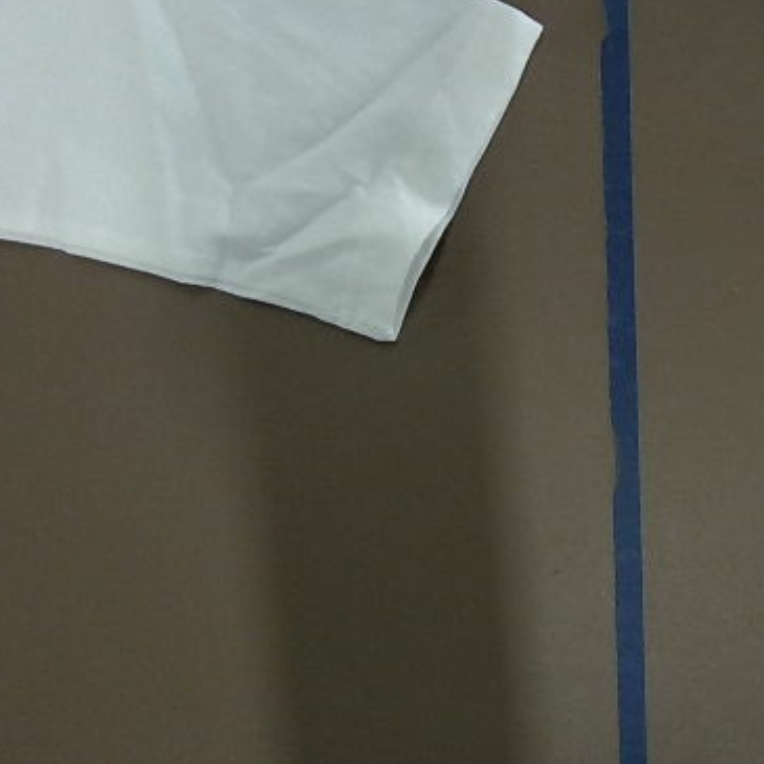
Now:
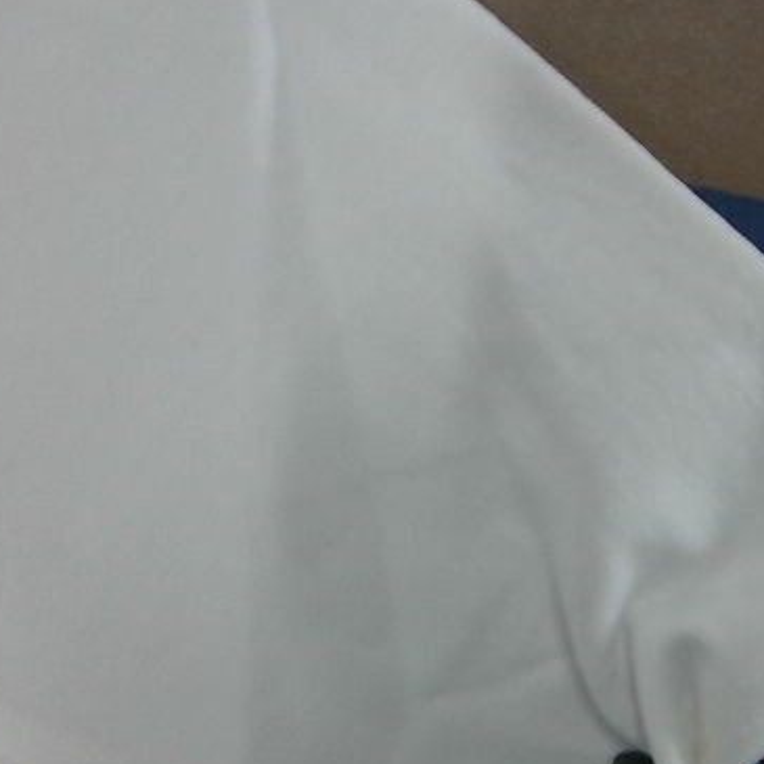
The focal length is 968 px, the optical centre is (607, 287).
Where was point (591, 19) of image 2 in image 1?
out of view
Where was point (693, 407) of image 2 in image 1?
out of view
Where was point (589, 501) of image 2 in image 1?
[310, 43]
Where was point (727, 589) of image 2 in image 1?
[372, 61]
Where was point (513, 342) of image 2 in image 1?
out of view
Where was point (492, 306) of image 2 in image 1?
out of view
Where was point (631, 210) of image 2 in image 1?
out of view
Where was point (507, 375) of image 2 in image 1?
out of view
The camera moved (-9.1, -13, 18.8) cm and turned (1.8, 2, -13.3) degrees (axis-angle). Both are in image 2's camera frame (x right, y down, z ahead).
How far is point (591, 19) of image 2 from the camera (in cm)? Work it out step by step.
Same point in image 1: out of view, so can't triangulate
Estimated depth ~ 14.9 cm
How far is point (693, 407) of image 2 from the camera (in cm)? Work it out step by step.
Same point in image 1: out of view, so can't triangulate
Estimated depth ~ 14.8 cm
